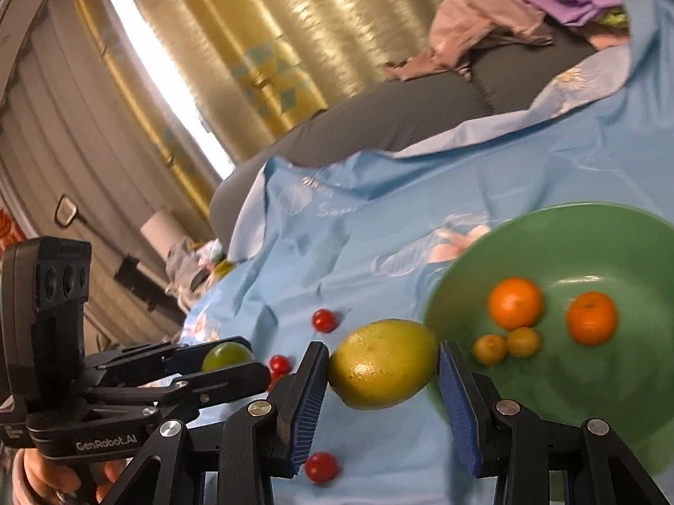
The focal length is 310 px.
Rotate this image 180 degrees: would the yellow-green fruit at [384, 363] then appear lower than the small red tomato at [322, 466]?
Yes
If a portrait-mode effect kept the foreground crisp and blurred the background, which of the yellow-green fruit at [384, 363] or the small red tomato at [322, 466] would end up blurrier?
The small red tomato
